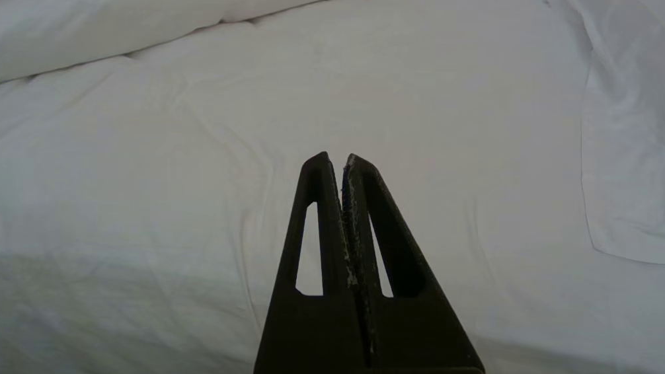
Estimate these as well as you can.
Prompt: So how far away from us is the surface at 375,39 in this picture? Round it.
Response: 60 centimetres

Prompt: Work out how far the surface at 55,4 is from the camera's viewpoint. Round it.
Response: 48 centimetres

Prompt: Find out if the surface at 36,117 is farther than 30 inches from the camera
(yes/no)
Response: no

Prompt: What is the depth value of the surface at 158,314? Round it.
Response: 35 centimetres

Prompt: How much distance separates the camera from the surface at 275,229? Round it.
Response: 36 centimetres

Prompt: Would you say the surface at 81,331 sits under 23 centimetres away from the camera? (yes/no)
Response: no

